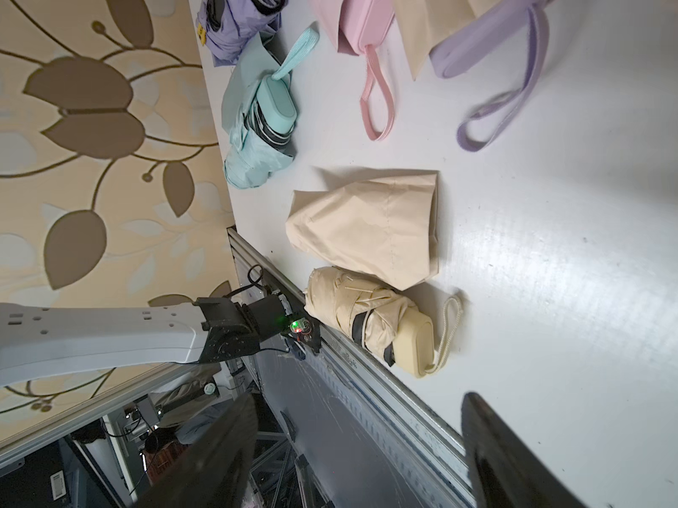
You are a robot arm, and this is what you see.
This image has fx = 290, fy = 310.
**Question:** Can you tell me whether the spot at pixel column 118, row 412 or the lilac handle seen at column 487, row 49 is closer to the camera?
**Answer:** lilac handle seen at column 487, row 49

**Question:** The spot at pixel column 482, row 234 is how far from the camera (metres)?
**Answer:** 0.176

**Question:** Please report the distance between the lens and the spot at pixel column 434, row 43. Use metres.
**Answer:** 0.125

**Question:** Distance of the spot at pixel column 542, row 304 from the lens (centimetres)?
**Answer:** 16.0

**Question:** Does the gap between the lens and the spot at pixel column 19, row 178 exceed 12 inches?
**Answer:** yes

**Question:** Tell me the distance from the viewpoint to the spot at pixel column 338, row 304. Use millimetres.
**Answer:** 273

